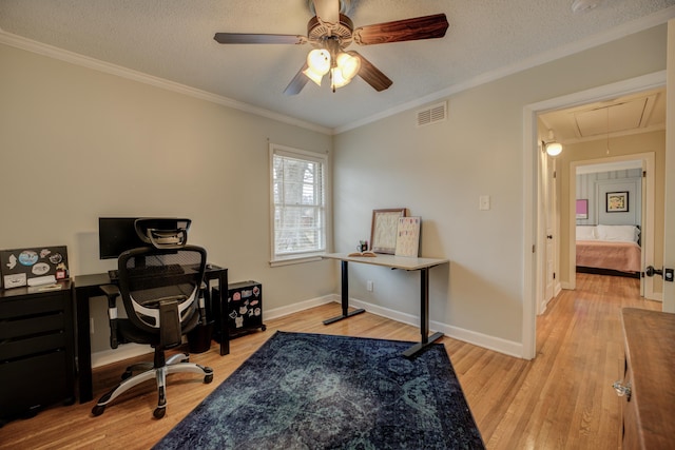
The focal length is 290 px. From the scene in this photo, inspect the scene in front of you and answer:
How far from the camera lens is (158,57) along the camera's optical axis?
2309 millimetres

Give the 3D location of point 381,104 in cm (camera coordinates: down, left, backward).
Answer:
(-138, -50, -330)

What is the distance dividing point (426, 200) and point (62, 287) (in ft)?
10.4

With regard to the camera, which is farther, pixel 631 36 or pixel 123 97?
pixel 123 97

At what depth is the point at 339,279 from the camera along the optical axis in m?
4.25

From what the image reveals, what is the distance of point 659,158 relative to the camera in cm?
396

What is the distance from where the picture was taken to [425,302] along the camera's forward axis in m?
2.68

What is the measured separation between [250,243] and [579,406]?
10.2ft

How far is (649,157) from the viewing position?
4016mm

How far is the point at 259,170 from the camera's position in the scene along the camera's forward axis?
3.41 meters

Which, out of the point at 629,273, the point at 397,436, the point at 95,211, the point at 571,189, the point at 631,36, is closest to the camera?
the point at 397,436

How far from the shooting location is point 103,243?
2.27 m

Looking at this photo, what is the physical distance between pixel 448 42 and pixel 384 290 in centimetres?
263

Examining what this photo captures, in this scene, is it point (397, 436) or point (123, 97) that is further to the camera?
point (123, 97)

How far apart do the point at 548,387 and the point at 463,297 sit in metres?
0.95

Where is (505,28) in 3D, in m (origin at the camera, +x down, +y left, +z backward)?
(-1.35, -1.16, -1.99)

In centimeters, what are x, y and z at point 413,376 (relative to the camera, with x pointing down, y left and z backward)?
(116, -58, -220)

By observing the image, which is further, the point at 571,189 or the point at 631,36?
the point at 571,189

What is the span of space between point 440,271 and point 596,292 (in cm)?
338

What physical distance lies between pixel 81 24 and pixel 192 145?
3.77 feet

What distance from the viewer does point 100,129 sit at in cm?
242

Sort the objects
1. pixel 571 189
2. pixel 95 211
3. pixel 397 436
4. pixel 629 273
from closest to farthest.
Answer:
1. pixel 397 436
2. pixel 95 211
3. pixel 571 189
4. pixel 629 273

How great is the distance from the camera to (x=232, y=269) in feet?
10.5
